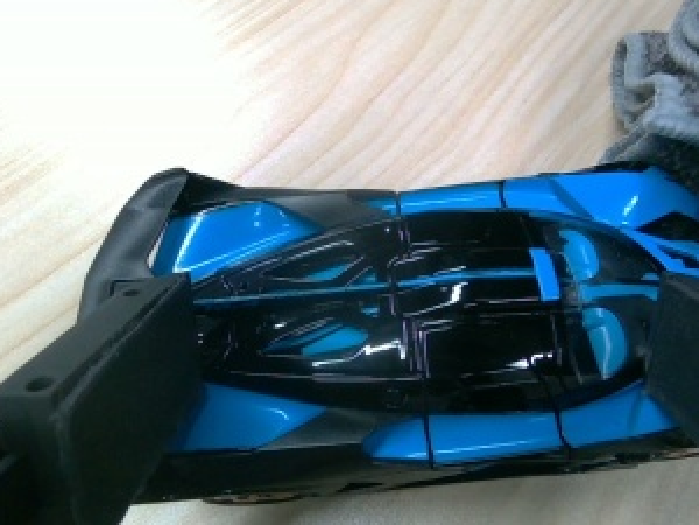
depth from camera for the point at x=355, y=99
Answer: 170 mm
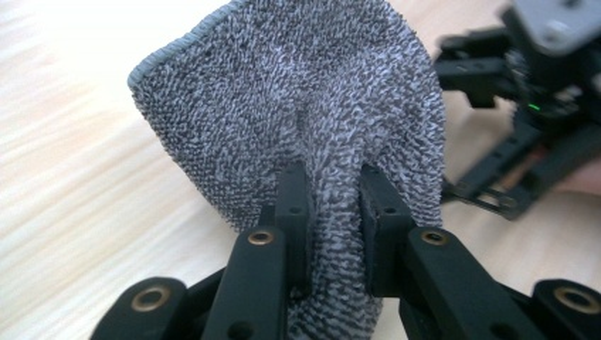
depth from camera for the point at x=92, y=123
Answer: 215 mm
